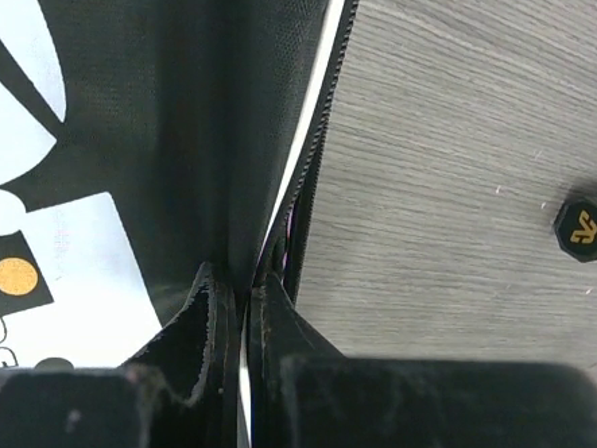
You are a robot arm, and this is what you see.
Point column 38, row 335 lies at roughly one hundred seventy millimetres from the camera.
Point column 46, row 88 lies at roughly one hundred thirty-five millimetres from the camera.
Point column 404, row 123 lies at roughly two hundred one millimetres from the camera.
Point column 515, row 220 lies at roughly two hundred fifty-nine millimetres from the camera.
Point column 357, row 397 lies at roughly thirty-four millimetres from the camera.
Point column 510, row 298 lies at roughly two hundred ninety-four millimetres from the camera.
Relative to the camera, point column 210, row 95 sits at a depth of one hundred forty-four millimetres.
